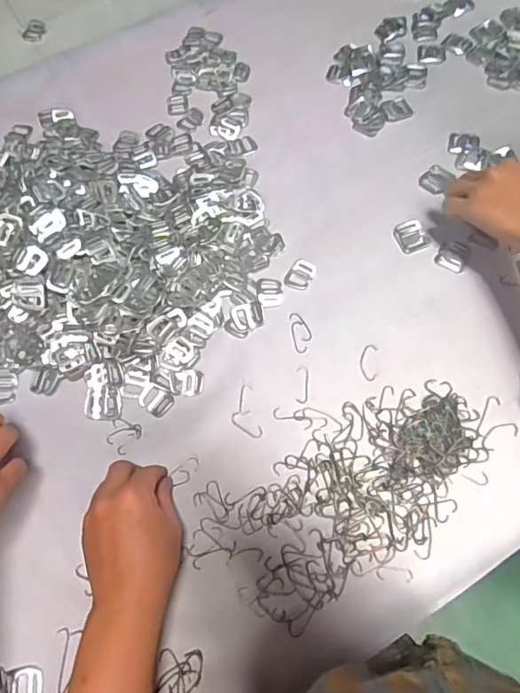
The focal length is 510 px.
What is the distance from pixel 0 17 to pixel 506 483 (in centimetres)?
84.5

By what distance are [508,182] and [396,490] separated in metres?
0.294

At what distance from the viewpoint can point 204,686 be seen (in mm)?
404

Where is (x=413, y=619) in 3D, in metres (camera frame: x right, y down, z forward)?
(0.125, 0.222, 0.418)

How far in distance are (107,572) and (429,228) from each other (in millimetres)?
458

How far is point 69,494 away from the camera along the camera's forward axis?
460 millimetres

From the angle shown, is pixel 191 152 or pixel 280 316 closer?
pixel 280 316

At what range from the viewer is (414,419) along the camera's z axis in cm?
48.0

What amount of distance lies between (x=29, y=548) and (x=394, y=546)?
0.312 m

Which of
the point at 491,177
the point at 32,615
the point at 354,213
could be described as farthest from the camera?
the point at 354,213

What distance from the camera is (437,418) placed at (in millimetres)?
474

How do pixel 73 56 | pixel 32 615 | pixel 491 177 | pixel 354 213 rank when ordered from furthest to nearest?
pixel 73 56 > pixel 354 213 > pixel 491 177 > pixel 32 615

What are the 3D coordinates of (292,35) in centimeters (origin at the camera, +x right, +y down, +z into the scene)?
(4.3, -40.9, 67.7)

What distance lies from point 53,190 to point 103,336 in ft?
0.589

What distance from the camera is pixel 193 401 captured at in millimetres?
495

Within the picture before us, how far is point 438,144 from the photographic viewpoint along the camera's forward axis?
606 millimetres

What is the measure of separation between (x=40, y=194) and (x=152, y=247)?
135 millimetres

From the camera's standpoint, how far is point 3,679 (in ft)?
1.335

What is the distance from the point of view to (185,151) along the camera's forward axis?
609mm

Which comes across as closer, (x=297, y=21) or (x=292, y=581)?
(x=292, y=581)

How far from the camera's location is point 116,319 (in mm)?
493

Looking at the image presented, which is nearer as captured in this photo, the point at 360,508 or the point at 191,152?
the point at 360,508

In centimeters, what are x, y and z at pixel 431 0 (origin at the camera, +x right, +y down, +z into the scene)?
(22.9, -46.2, 68.7)
